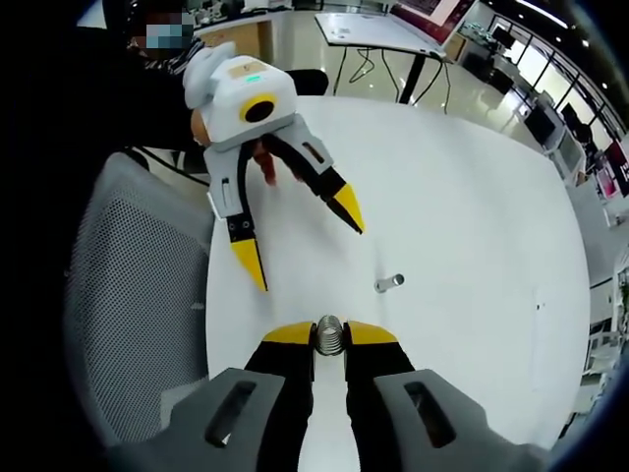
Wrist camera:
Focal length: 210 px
<question>Work out how far the coiled steel spring seen at [331, 335] is from the camera's viewpoint. Use cm. Return JSON.</question>
<answer>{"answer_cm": 10.3}</answer>
<question>From where the camera is, is point [319, 212] the more distant one compared to point [278, 77]? Return JSON.</question>
<answer>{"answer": true}</answer>
<question>Distance of point [195, 92] from the lens (cm)? Return JSON.</question>
<answer>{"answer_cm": 9.7}</answer>
<question>distance from camera to point [223, 251] (cm)? Return JSON.</question>
<answer>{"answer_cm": 24.9}</answer>
<question>Find the depth of point [412, 266]. Use cm. Return JSON.</question>
<answer>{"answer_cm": 25.4}</answer>
<question>am i right that point [386, 112] is further from camera than point [195, 86]
Return JSON.</question>
<answer>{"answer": true}</answer>
